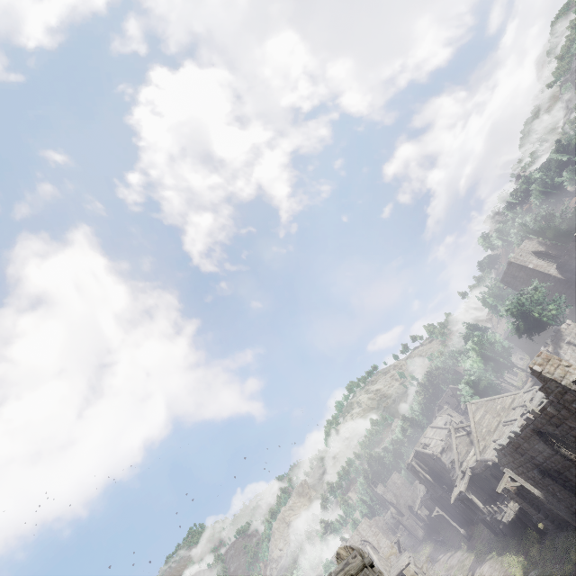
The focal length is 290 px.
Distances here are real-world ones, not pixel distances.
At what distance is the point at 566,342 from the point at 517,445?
13.9 metres

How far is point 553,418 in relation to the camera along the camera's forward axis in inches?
570

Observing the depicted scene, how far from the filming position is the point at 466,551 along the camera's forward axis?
37.5 m

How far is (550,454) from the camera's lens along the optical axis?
1628 centimetres

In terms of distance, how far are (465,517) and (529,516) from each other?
74.9 feet

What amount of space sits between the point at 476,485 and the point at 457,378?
1841 inches

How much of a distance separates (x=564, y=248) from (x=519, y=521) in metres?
32.0

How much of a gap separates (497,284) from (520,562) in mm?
59618

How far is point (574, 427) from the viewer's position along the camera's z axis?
45.6 ft

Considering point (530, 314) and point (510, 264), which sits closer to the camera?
point (530, 314)

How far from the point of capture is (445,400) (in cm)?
6706

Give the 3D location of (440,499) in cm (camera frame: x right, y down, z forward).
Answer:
(2531, 3516, 4778)

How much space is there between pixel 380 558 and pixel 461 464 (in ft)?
47.2

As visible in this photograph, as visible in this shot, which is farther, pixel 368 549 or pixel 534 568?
pixel 368 549

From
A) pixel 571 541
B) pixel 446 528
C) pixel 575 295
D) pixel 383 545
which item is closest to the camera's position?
pixel 571 541

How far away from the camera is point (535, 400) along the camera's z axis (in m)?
27.0

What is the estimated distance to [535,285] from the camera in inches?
1239

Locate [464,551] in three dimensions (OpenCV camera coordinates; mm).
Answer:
(23430, 34877, 38156)

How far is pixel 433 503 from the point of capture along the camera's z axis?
51.0 metres

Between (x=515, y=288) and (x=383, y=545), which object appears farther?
(x=383, y=545)

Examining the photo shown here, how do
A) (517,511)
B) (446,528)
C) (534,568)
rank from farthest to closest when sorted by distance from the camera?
(446,528) > (517,511) > (534,568)

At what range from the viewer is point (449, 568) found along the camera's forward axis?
39031 mm

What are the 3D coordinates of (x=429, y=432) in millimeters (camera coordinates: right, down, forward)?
(23548, 23997, 47844)
